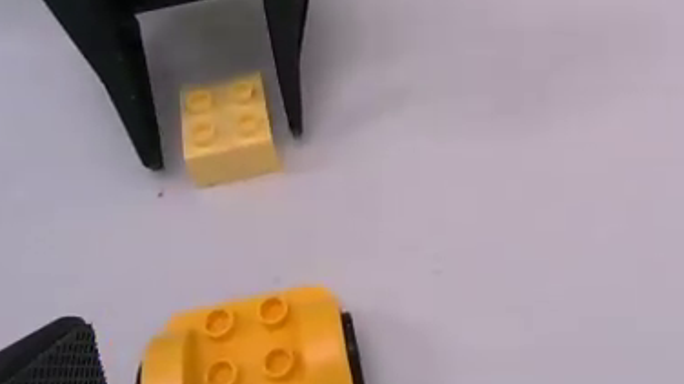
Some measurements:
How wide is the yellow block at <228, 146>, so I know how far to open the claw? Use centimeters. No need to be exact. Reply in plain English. Roughly 3 cm.
